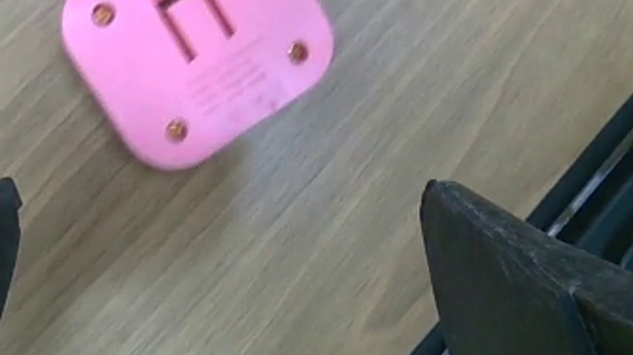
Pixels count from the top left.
Input: What forward advance puts the fingertips level with the pink square plug adapter at (201, 34)?
[A] 6 centimetres
[B] 9 centimetres
Output: A
